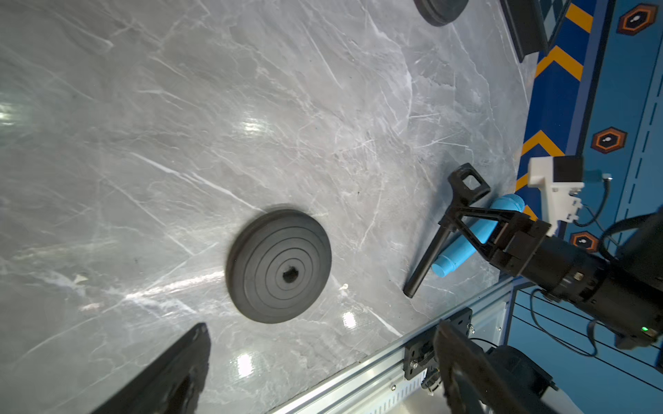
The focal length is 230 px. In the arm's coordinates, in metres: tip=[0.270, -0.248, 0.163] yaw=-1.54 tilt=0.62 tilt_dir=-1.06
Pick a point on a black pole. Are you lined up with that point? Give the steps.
Black pole: pixel (433, 250)
Where the gripper would land if lowered straight down: (242, 235)
Gap right in the picture ≈ 0.276 m
Gap up in the picture ≈ -0.071 m
Picture right, in the arm's axes = (cos(yaw), sin(yaw)) = (cos(-1.54), sin(-1.54)) = (0.031, -1.000)
Picture up, in the arm's axes = (-sin(yaw), cos(yaw)) = (1.000, 0.031)
Move = gap right × picture right + gap up × picture up = 0.276 × (0.031, -1.000) + (-0.071) × (1.000, 0.031) = (-0.062, -0.278) m
Goal = tip + move = (0.270, -0.248) + (-0.062, -0.278) = (0.208, -0.526) m
Distance to move = √((-0.062)² + (-0.278)²) = 0.285 m
Lined up (within 0.02 m)? 0.285 ≥ 0.02, so no
